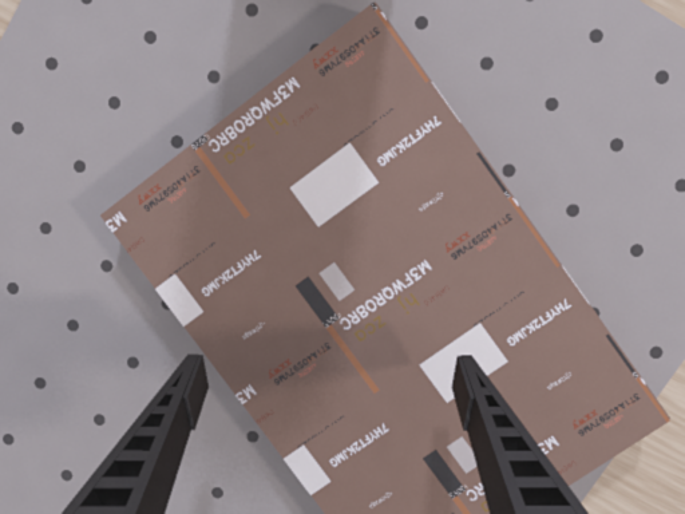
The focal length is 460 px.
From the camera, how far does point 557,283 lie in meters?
0.186

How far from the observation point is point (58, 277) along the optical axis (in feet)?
0.692

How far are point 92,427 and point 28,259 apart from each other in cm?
8.3

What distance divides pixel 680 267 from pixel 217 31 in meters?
0.223

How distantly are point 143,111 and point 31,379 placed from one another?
0.442 ft

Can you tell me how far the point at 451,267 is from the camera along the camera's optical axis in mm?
187

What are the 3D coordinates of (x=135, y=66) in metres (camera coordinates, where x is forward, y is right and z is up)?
(0.201, -0.090, 0.083)

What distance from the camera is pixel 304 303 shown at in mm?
191

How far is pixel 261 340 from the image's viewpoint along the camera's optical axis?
0.193 m

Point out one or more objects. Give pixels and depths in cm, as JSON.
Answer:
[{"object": "book", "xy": [376, 284], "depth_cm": 18.9}]

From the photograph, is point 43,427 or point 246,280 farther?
point 43,427

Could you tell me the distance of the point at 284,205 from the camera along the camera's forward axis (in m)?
0.188

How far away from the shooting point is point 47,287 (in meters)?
0.212

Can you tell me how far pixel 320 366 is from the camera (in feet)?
0.633

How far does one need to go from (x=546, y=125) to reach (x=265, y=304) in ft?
0.461

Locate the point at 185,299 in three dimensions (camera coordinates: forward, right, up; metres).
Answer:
(0.193, -0.066, -0.018)
